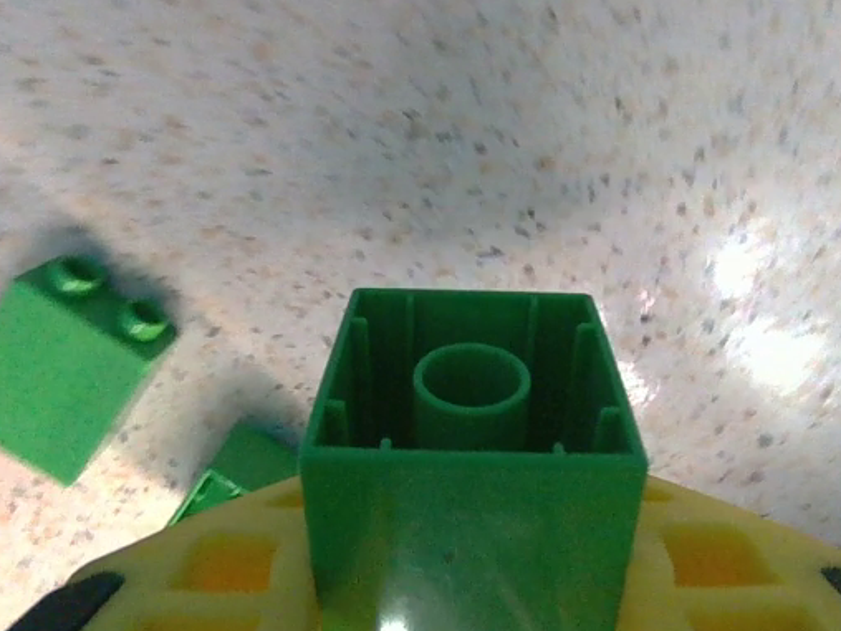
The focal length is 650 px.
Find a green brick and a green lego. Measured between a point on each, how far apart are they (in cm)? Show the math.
Green brick: pixel (250, 461), depth ≈ 14.0 cm
Green lego: pixel (63, 353), depth ≈ 13.1 cm
Difference in the image plane ≈ 4.3 cm
Depth difference = 14.0 − 13.1 = 0.9 cm
Distance = √(difference in the image plane² + depth difference²) = √(4.3² + 0.9²) = 4.4 cm
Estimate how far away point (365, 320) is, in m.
0.09
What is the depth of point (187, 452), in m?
0.15
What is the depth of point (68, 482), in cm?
14.0
